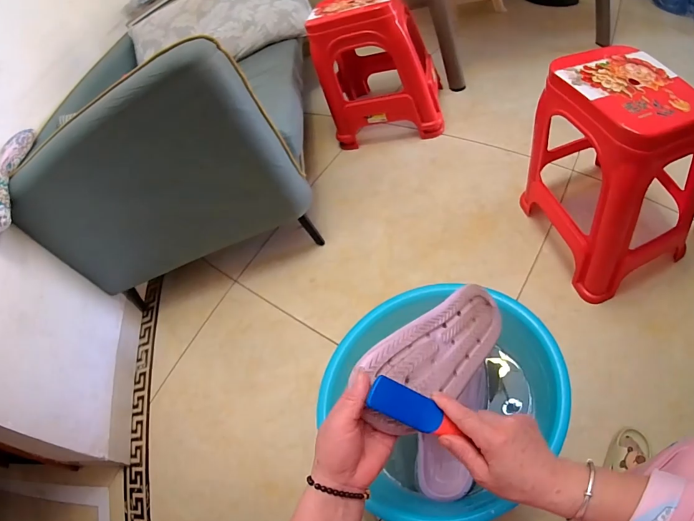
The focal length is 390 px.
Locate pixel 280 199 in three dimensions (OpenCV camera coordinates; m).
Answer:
(-0.166, -0.155, 0.956)

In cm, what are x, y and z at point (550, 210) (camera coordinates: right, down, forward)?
(48.5, -12.9, 82.4)

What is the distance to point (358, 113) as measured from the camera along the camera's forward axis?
1.260 metres

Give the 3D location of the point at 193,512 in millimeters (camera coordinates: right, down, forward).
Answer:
(-429, 683, 830)

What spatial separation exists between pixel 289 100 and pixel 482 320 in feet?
2.965

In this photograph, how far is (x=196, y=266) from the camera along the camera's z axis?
134.4 cm

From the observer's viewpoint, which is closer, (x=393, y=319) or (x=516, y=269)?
(x=393, y=319)

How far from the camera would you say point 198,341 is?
1.143 metres

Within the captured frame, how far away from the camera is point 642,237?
0.810m

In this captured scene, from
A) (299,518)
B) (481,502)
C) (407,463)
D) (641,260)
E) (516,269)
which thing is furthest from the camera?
(516,269)

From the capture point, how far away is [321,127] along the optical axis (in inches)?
60.06

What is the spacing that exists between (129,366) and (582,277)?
1416 mm

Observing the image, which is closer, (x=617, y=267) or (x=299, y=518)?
(x=299, y=518)

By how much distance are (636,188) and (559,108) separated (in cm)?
22.1

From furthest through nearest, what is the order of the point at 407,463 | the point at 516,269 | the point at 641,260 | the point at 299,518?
the point at 516,269, the point at 641,260, the point at 407,463, the point at 299,518

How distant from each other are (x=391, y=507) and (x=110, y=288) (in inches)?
44.88

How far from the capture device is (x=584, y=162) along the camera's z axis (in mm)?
1011

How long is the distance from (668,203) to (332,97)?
1.103 metres

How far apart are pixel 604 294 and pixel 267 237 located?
39.50 inches

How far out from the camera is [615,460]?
54.2 cm

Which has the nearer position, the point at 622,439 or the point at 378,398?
the point at 378,398

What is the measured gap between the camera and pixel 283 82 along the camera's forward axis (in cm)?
116.4

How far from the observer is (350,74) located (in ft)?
4.794
